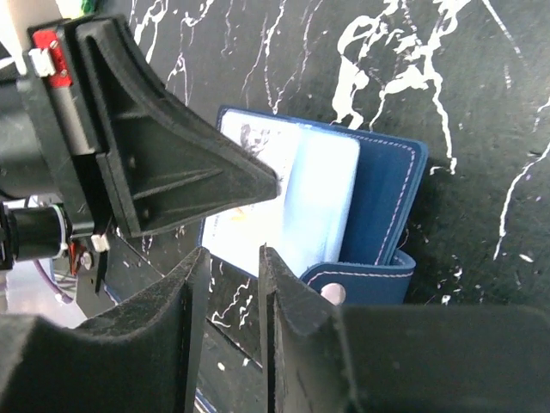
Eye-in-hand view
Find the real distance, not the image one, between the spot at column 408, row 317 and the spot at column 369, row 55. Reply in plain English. Estimated: 178 mm.
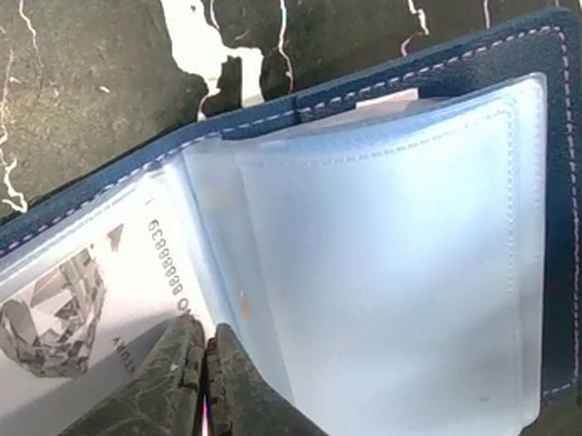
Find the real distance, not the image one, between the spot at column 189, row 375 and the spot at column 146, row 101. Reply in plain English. Estimated: 52 mm.
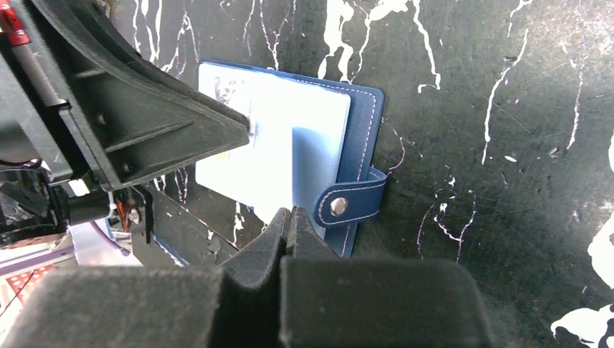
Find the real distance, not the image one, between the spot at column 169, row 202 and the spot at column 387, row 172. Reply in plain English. Estimated: 261 mm.
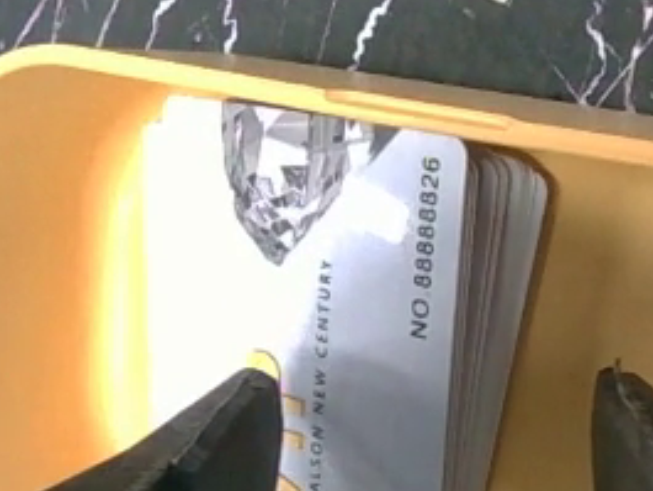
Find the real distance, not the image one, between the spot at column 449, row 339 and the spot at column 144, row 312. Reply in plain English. Estimated: 74 mm.
